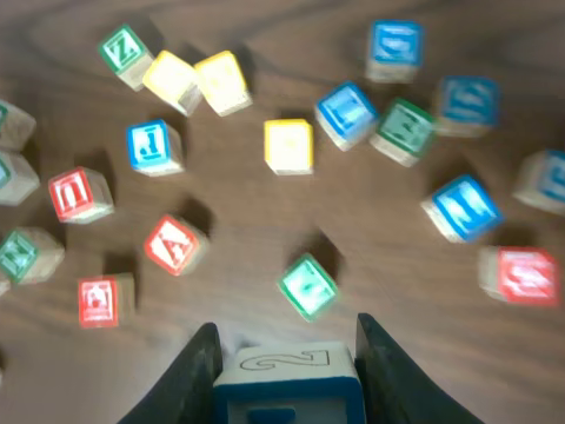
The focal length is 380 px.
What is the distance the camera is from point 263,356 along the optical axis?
7.3 centimetres

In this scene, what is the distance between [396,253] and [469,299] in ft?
0.196

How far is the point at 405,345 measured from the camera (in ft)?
0.901

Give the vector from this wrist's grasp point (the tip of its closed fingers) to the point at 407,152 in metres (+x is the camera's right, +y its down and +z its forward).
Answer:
(0.085, -0.074, 0.161)

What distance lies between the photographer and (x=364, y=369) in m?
0.083

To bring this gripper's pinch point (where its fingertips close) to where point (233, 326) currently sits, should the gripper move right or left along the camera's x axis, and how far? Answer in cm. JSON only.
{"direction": "left", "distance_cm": 3.5}

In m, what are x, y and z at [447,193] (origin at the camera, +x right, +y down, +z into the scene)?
(0.108, -0.012, 0.251)

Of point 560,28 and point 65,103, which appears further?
point 65,103

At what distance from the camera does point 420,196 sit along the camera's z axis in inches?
11.10

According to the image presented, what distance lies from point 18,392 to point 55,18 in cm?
31.6

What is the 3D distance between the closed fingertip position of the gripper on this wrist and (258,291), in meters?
0.196

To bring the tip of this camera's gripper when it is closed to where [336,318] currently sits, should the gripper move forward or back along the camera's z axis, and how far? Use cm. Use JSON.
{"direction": "forward", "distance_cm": 18.6}

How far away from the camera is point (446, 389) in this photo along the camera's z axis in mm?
269

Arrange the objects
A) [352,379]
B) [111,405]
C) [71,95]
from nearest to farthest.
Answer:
[352,379] → [111,405] → [71,95]

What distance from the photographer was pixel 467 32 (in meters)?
0.288

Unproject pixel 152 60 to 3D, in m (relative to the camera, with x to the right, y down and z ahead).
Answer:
(-0.102, -0.118, 0.296)

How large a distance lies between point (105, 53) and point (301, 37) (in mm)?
152

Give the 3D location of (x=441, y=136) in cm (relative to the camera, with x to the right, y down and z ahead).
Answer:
(11.8, -5.6, 28.3)

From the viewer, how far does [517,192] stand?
0.274 meters

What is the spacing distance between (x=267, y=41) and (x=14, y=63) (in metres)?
0.224

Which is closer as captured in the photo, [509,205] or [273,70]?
[509,205]

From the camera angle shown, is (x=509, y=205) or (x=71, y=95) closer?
(x=509, y=205)

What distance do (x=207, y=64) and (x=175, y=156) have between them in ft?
0.232

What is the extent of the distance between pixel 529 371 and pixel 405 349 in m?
0.084

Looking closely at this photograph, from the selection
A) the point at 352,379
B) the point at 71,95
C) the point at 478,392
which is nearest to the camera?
the point at 352,379

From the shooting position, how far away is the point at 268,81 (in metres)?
0.301

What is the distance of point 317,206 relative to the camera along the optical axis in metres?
0.289
